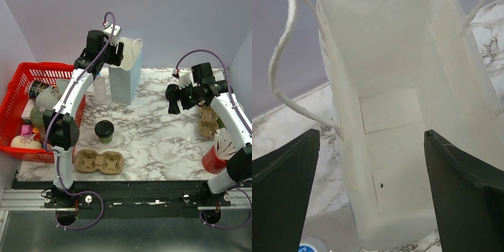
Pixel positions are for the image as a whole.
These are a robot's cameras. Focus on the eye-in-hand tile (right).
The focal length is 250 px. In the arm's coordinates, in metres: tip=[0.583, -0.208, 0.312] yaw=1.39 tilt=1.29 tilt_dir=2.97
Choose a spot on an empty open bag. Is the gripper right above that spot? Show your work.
Empty open bag: at (393, 138)
Where the gripper would land: (383, 184)
Offset right in the image ≈ 0.017 m
Offset up in the image ≈ 0.077 m
Image right, in the arm's axes = (cos(yaw), sin(yaw)) = (cos(1.39), sin(1.39)) = (0.180, 0.984)
Image up, in the arm's axes = (-sin(yaw), cos(yaw)) = (-0.984, 0.180)
Move = offset right * image right + offset up * image up = 0.017 * (0.180, 0.984) + 0.077 * (-0.984, 0.180) = (-0.073, 0.031) m
Goal = tip + move = (0.583, -0.208) + (-0.073, 0.031) = (0.510, -0.177) m
Distance to move = sqrt((-0.073)^2 + 0.031^2) = 0.079 m
Lined up (within 0.02 m)? 0.079 >= 0.02, so no
